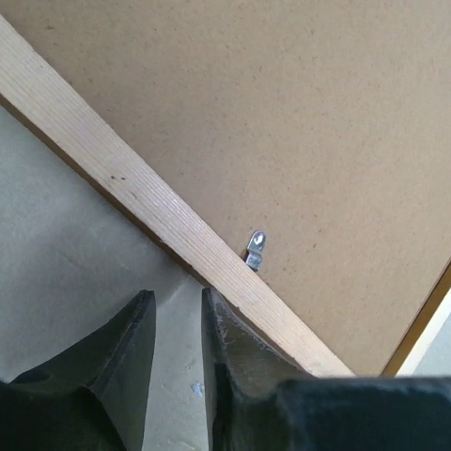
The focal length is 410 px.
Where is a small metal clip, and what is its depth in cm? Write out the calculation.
Position in the image: (256, 243)
Edge pixels: (251, 268), (259, 230)
Size in pixels = √((259 − 251)² + (268 − 230)²) = 39 px
Real size ≈ 1.7 cm
Depth = focal length × real size ÷ size in pixels = 410 × 1.7 ÷ 39 = 17.9 cm
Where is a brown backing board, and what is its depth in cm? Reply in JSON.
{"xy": [319, 115], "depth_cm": 17.6}
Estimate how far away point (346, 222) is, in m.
0.199
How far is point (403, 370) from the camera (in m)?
0.244
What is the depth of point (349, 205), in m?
0.198
